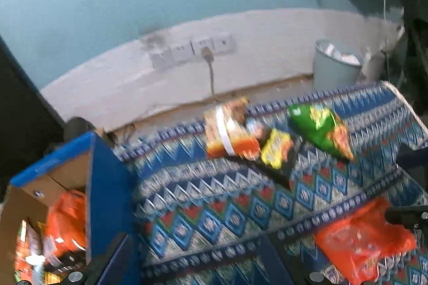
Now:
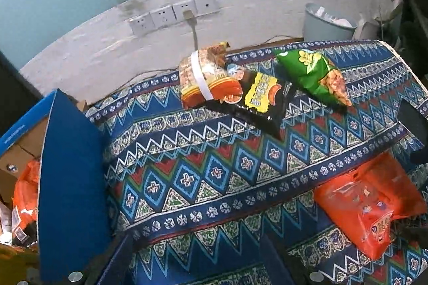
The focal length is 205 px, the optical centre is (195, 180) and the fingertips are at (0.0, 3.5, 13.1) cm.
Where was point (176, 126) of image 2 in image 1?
[201, 175]
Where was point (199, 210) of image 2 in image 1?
[220, 250]
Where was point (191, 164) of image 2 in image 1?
[213, 211]
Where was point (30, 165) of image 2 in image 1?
[63, 196]
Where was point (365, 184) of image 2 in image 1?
[358, 228]
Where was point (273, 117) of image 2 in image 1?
[285, 171]
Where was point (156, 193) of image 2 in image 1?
[183, 234]
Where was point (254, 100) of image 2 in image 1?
[269, 156]
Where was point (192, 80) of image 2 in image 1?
[217, 136]
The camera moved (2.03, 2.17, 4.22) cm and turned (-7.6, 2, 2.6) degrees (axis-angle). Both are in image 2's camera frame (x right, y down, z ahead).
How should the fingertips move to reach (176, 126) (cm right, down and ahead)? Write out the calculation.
Match in image 1: (201, 175)
Lens distortion: too large to triangulate
Depth by eye ≈ 25.1 cm
Right of the camera ≈ -2.3 cm
Down from the camera ≈ -6.8 cm
From the fingertips = (right, down, depth) − fingertips = (-2.3, -6.8, 25.1) − (0.0, 3.5, 13.1) = (-2.3, -10.3, 12.0) cm
Between the fingers? no
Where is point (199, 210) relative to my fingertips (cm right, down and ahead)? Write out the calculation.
Match in image 1: (220, 250)
Lens distortion: too large to triangulate
Depth by eye ≈ 20.6 cm
Right of the camera = (x − centre x) × depth / focal length = (199 − 195) × 20.6 / 205 = 0.4 cm
Down from the camera = (y − centre y) × depth / focal length = (210 − 180) × 20.6 / 205 = 3.0 cm
From the fingertips = (right, down, depth) − fingertips = (0.4, 3.0, 20.6) − (0.0, 3.5, 13.1) = (0.4, -0.5, 7.5) cm
Between the fingers? no
